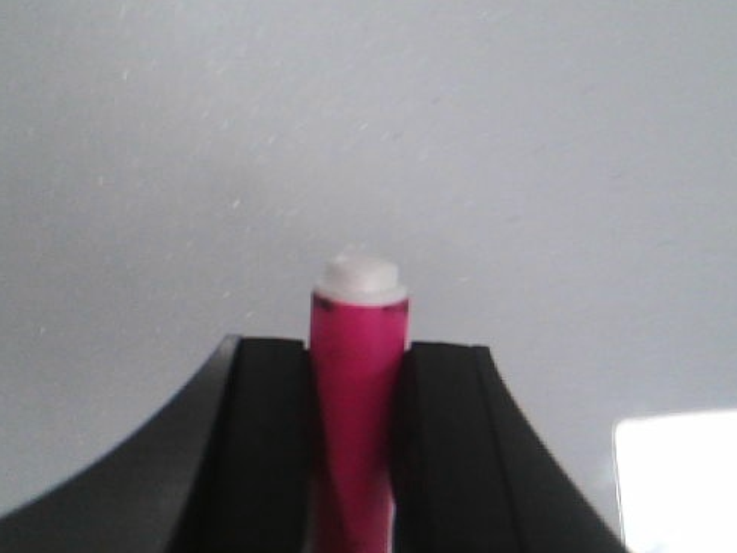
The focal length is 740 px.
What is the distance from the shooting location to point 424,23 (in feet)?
0.56

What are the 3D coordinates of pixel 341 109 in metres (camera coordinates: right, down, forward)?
(-0.006, -0.039, 0.172)

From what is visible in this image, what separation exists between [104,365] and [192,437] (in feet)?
0.33

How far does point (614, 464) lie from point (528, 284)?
0.154 ft

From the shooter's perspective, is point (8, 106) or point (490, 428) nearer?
point (490, 428)

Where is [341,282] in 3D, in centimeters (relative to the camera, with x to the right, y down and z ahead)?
(-0.4, 0.1, 10.5)

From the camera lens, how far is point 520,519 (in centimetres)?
7.7

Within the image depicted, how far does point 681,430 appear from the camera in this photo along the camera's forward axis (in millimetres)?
178

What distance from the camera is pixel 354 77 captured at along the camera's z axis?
17.1 centimetres

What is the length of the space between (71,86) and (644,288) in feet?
0.47

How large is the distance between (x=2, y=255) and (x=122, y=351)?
0.04m

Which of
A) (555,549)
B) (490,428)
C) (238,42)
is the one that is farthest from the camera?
(238,42)

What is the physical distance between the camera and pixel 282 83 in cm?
17.1

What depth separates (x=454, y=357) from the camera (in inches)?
4.30

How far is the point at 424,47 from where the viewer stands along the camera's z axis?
17.1 cm

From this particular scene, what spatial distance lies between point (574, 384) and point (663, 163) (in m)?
0.06

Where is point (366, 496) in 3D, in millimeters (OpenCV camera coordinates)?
(0, 32, 111)

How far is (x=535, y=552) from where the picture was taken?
0.07 m

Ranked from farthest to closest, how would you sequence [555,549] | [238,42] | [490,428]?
1. [238,42]
2. [490,428]
3. [555,549]

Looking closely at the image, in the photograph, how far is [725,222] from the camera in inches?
6.87

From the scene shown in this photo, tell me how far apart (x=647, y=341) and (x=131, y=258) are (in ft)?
0.40

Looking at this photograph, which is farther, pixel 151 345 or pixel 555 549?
pixel 151 345

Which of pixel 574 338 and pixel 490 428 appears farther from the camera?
pixel 574 338
